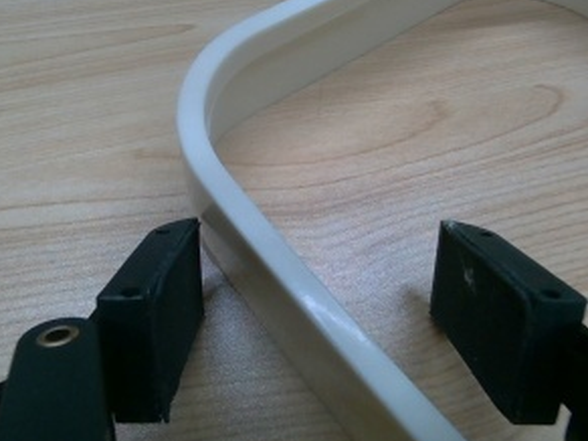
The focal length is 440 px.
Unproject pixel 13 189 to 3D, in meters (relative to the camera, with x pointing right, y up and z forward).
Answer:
(-0.080, 0.009, 0.121)

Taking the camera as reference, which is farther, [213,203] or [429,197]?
[429,197]

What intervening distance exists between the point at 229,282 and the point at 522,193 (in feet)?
0.29

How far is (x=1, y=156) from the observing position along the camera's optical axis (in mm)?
127

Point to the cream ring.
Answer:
[271,280]

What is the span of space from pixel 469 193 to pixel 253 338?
74 millimetres

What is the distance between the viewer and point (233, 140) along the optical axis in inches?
5.30

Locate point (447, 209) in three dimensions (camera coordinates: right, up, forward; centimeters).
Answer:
(4.3, 0.3, 12.5)

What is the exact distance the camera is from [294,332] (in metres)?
0.09

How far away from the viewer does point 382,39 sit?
0.16m

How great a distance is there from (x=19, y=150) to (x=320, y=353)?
0.11 m

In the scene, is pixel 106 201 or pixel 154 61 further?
pixel 154 61

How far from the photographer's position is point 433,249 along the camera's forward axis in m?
0.12

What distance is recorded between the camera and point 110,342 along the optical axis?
0.07 metres

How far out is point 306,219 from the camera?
0.12m

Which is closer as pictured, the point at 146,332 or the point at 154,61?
the point at 146,332

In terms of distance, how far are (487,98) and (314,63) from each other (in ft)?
0.19

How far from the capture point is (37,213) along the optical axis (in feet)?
0.39
